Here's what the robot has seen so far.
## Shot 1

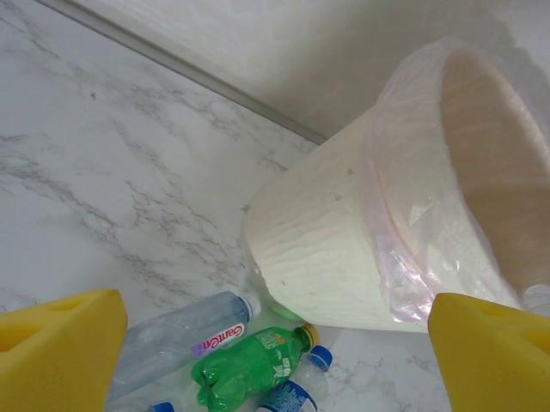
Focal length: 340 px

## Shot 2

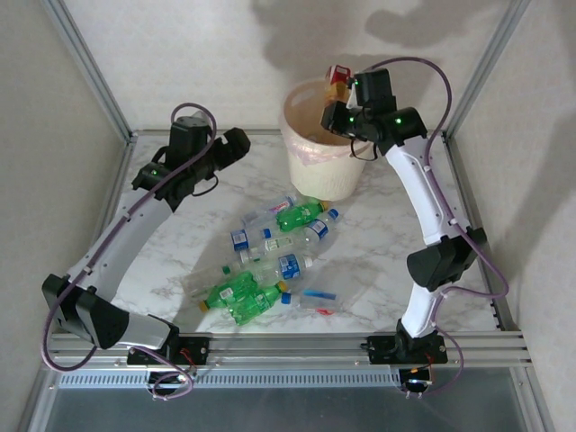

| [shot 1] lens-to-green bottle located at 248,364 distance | 35.1cm |
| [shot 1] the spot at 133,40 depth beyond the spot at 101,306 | 36.9cm |
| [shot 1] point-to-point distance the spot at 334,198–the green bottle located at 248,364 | 19.8cm |
